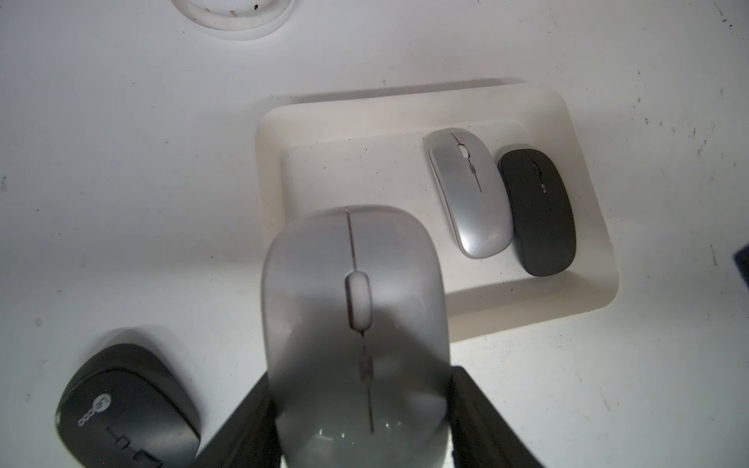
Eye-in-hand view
- what sideways move puts the gripper in line with the silver mouse seen at [355, 316]?
- left: 0.4 cm
- you need to point at the silver mouse seen at [355, 316] - up or down in your camera picture?
- up
